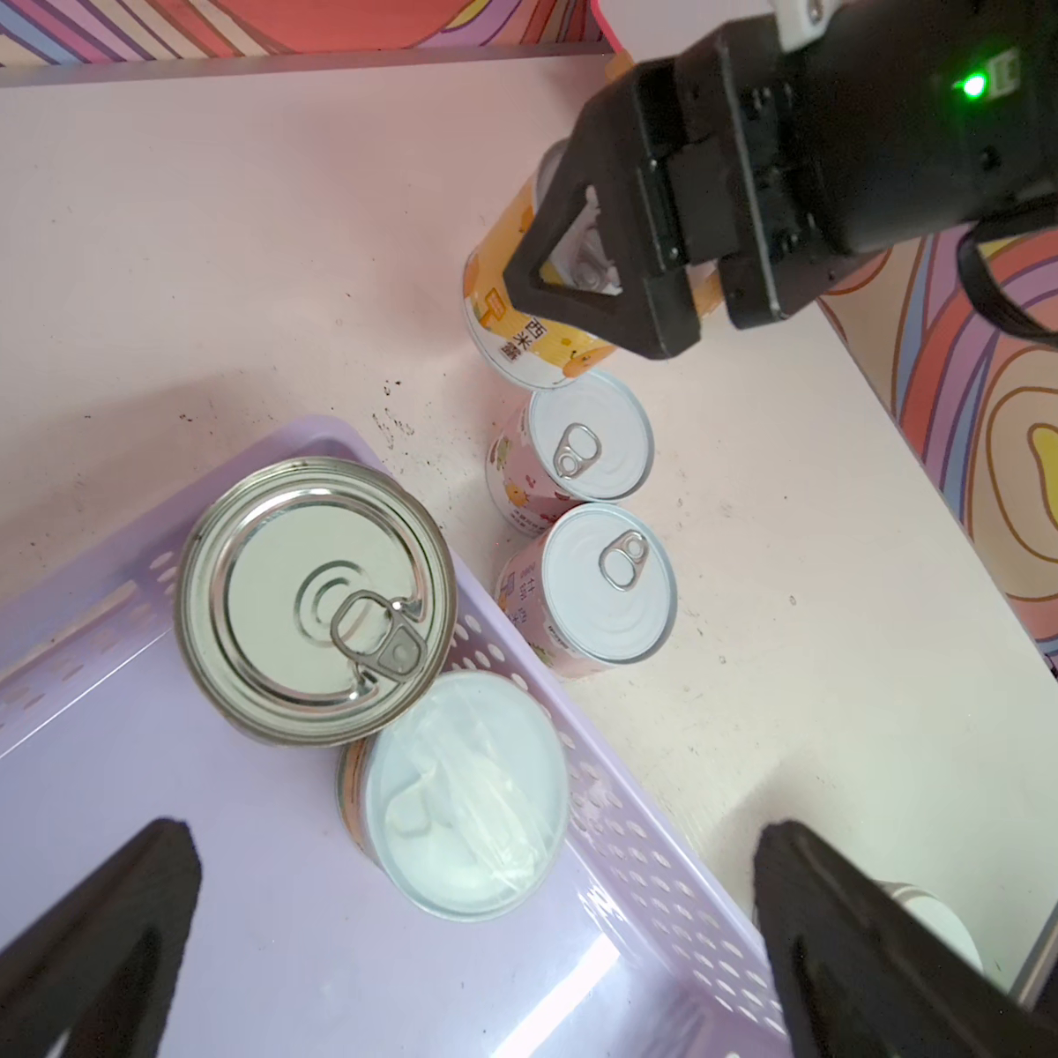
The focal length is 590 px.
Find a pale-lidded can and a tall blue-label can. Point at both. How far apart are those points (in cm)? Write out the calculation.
Pale-lidded can: pixel (465, 791), depth ≈ 20.3 cm
Tall blue-label can: pixel (316, 599), depth ≈ 18.5 cm
Offset across the image ≈ 7.9 cm
Depth offset = 20.3 - 18.5 = 1.8 cm
Straight-line distance = sqrt(offset across the image^2 + depth offset^2) = sqrt(7.9^2 + 1.8^2) = 8.1 cm
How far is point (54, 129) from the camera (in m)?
0.33
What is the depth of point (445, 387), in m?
0.36
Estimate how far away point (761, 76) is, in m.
0.15
